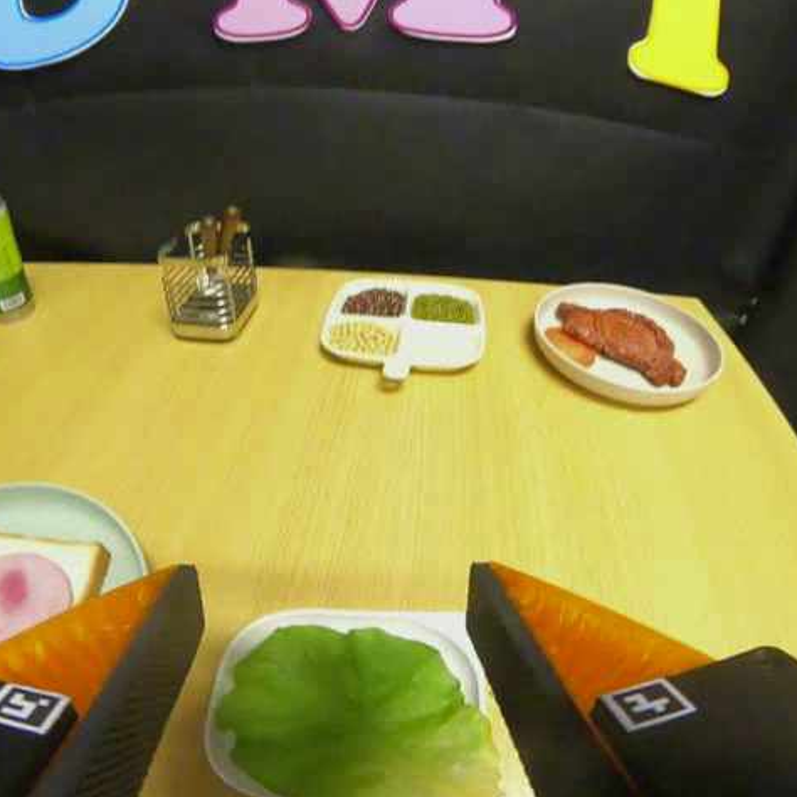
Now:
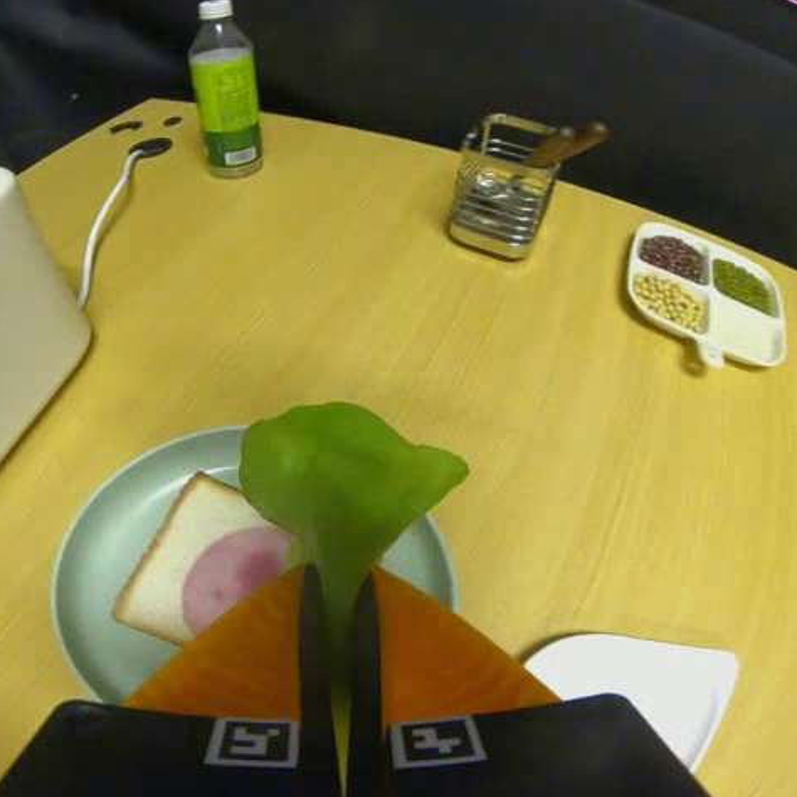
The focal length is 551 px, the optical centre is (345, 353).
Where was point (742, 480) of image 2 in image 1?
[450, 464]
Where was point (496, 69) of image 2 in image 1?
[211, 184]
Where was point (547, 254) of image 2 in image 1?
[256, 329]
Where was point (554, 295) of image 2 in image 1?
[258, 359]
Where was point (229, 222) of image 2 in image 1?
[4, 357]
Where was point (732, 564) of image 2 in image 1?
[451, 536]
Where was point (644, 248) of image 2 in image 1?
[346, 302]
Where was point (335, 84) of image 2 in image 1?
[91, 227]
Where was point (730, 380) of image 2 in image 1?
[427, 387]
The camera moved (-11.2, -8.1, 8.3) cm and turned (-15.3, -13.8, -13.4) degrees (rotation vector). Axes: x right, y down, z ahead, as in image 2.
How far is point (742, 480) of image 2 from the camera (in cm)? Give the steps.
Match in image 1: (450, 464)
Lens distortion: too large to triangulate
Depth ≈ 29.5 cm
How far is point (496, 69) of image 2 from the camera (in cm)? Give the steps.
Match in image 1: (211, 184)
Lens distortion: too large to triangulate
Depth ≈ 53.0 cm
